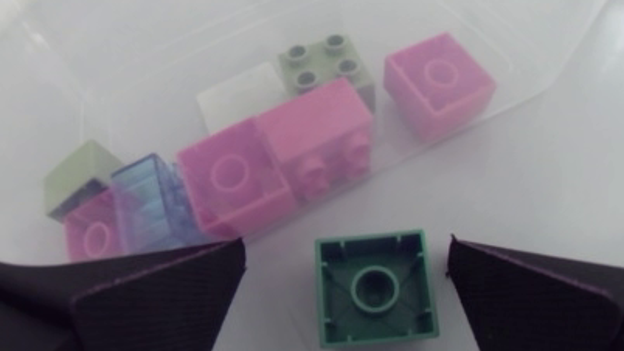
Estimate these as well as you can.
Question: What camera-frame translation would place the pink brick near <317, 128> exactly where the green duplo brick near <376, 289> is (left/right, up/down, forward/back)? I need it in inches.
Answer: 0.7 inches right; 1.8 inches down; 0.6 inches back.

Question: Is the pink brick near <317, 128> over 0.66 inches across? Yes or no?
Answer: Yes.

